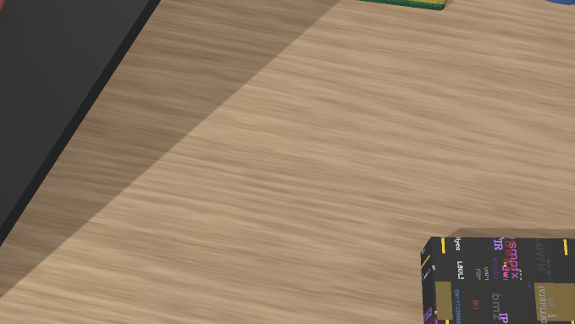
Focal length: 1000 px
distance camera to the spot at <506, 250> = 46.9 cm.
direct distance the spot at <560, 305>–the spot at <449, 282> = 5.1 cm.
the spot at <493, 285> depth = 46.3 cm.
